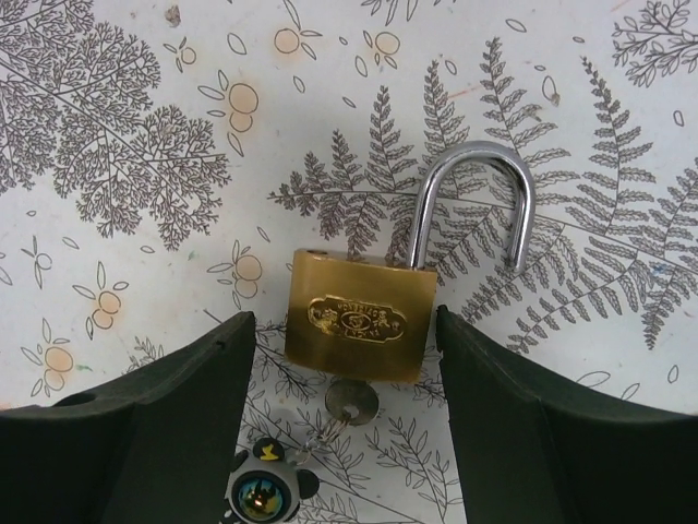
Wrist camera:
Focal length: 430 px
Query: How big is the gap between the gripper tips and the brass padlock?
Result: 1.2 cm.
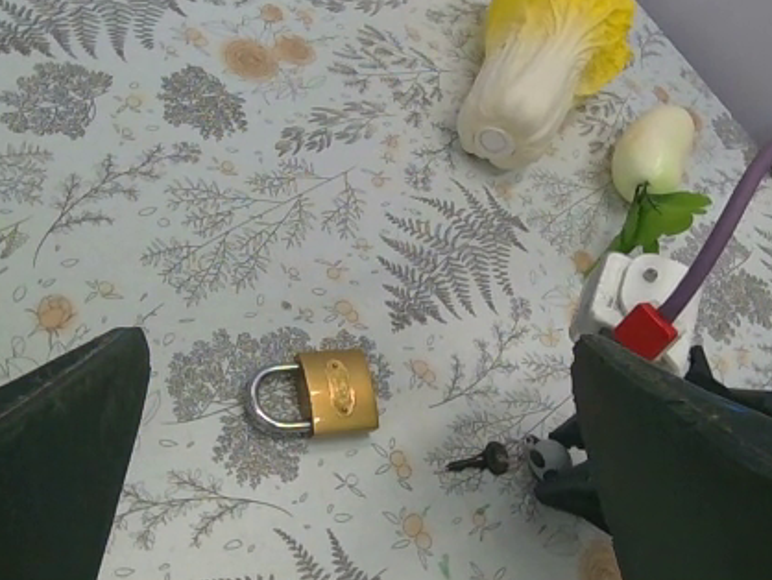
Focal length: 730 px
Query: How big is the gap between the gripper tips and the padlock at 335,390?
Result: 25.2 cm.
